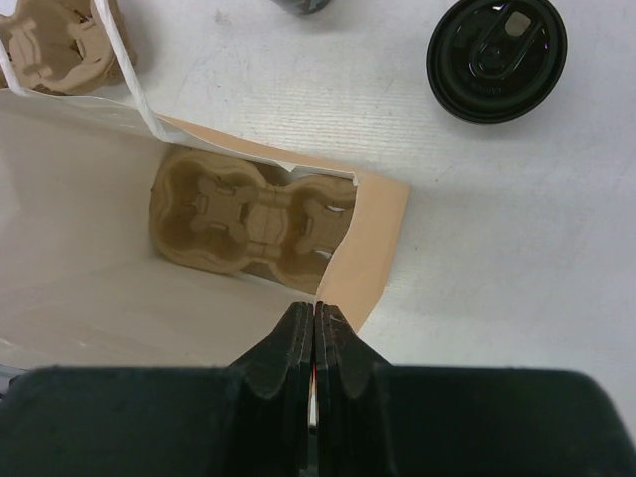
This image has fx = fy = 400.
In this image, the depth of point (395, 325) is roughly 0.416 metres.
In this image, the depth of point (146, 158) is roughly 0.354 metres.
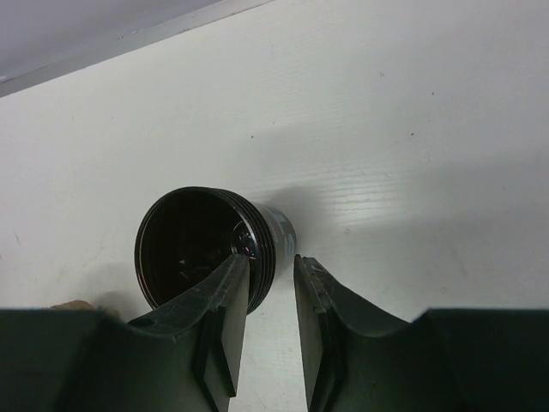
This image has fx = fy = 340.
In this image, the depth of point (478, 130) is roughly 0.248 metres.
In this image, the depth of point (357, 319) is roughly 0.077 metres.
